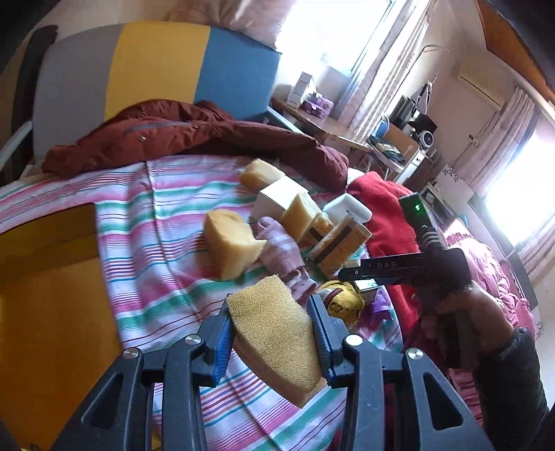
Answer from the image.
Prompt: Camera distance of the striped bedsheet located at x=167, y=194? [inches] Tell me briefly.
Response: About 11.6 inches.

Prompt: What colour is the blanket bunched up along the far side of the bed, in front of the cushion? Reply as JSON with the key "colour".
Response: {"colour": "dark red"}

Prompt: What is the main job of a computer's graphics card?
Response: Rendering images for display

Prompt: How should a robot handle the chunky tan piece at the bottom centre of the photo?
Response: Hold it by its sides with a gentle, steady grip, so that it isn't crushed or dropped.

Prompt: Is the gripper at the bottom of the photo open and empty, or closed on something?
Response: Closed on something

